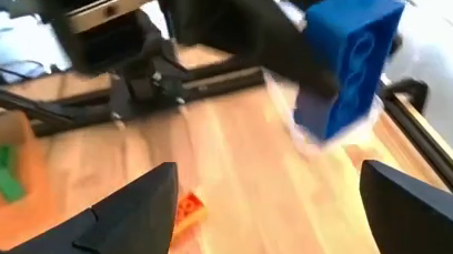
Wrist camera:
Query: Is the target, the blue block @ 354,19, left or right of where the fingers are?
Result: right
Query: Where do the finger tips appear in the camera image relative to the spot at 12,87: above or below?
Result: below
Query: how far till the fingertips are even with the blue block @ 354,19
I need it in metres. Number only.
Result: 0.051
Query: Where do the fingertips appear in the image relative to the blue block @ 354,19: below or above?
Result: below
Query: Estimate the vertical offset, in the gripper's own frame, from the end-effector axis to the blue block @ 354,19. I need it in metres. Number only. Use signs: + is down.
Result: -0.041
